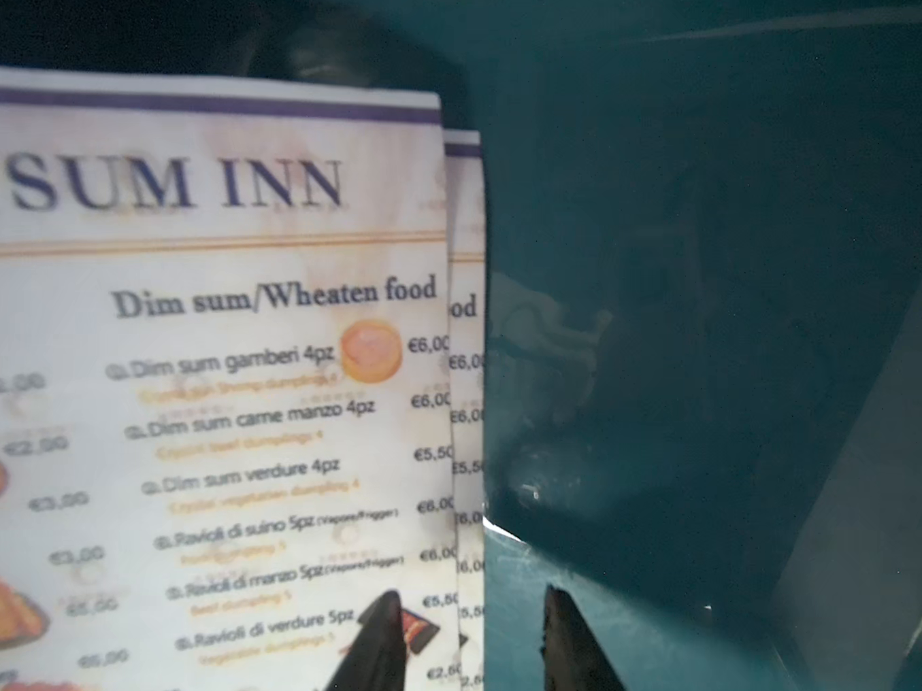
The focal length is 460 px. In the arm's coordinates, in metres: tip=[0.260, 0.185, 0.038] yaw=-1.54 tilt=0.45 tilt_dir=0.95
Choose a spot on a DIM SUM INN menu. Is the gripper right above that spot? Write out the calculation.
DIM SUM INN menu: at (133, 441)
Spot straight below the gripper: (496, 575)
Gap right in the image ≈ -0.060 m
Gap up in the image ≈ 0.037 m
Image right, in the arm's axes = (cos(yaw), sin(yaw)) = (cos(-1.54), sin(-1.54)) = (0.031, -1.000)
Image up, in the arm's axes = (-sin(yaw), cos(yaw)) = (1.000, 0.031)
Move = gap right * image right + gap up * image up = -0.060 * (0.031, -1.000) + 0.037 * (1.000, 0.031) = (0.035, 0.061) m
Target = tip + move = (0.260, 0.185) + (0.035, 0.061) = (0.295, 0.246) m
Distance to move = sqrt(0.035^2 + 0.061^2) = 0.070 m
Lined up (within 0.02 m)? 0.070 >= 0.02, so no
